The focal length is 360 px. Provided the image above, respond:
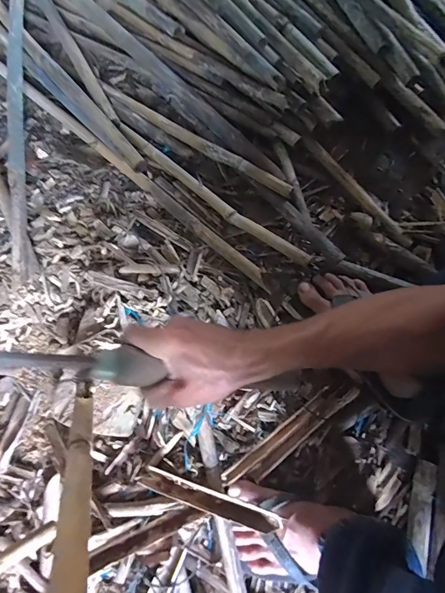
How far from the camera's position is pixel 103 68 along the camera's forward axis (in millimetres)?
783

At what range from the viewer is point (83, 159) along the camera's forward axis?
0.695 metres

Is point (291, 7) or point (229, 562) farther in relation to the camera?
point (291, 7)

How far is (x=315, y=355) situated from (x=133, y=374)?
0.550ft

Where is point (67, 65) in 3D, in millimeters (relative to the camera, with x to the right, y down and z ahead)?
(-327, -489, 768)

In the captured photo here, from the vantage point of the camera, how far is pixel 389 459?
559 millimetres

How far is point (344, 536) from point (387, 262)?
0.425 m

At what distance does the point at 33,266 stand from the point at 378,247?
580 millimetres

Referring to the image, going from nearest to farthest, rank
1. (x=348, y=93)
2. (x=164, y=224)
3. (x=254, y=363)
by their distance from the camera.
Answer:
(x=254, y=363) < (x=164, y=224) < (x=348, y=93)

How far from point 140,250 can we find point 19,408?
32.0cm

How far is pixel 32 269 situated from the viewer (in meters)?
0.583

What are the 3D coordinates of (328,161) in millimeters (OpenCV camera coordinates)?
(197, -251, 672)

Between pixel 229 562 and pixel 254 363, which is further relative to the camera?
pixel 229 562

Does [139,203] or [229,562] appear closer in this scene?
[229,562]

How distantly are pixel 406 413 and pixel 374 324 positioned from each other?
1.034ft

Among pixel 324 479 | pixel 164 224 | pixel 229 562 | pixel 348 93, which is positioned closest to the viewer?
pixel 229 562

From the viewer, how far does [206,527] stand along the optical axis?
0.533m

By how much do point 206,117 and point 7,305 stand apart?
19.00 inches

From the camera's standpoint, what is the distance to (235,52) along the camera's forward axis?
0.672 m

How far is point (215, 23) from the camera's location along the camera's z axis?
679mm

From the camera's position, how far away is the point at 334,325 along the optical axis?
1.113 ft

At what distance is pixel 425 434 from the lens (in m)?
0.567

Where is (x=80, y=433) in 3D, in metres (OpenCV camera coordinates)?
(-0.160, 0.155, 0.410)
